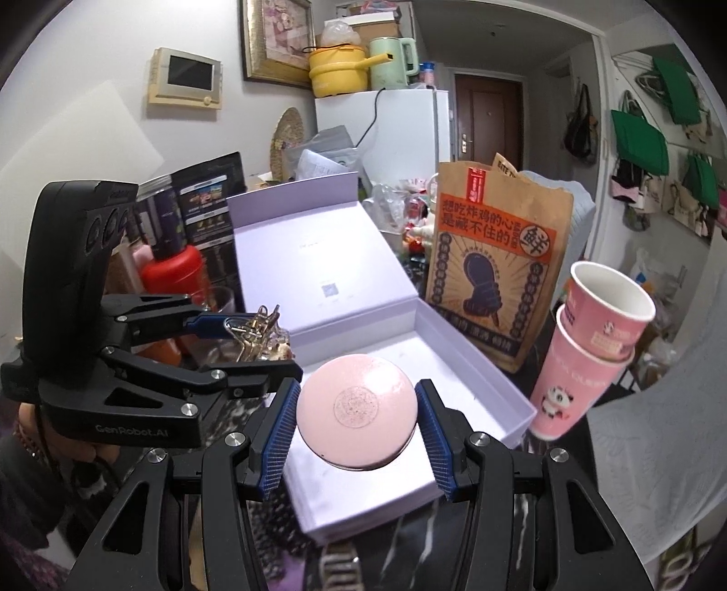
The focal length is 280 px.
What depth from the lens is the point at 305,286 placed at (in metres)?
0.36

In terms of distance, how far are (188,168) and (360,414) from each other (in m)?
0.47

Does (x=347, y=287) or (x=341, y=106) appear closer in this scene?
(x=347, y=287)

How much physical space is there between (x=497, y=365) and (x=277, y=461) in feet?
1.06

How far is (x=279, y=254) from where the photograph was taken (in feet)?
1.29

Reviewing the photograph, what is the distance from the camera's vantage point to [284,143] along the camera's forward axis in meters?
0.63

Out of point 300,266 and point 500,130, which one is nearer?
point 300,266

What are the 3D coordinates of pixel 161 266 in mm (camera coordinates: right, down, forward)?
(-274, -61, 318)

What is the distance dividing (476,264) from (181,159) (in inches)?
25.92

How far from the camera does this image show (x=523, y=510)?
176mm

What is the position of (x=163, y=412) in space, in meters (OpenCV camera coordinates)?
(-0.074, 0.038, 0.082)

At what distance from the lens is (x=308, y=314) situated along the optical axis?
343 mm

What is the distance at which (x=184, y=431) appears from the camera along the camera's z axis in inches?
3.38

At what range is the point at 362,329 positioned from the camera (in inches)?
14.31

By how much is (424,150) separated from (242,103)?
25.64 inches

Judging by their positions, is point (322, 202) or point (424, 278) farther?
point (424, 278)

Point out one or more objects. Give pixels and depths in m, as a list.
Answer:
- round pink compact (356, 405): 0.106 m
- red bottle (172, 273): 0.321 m

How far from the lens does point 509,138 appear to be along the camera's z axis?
279.4cm
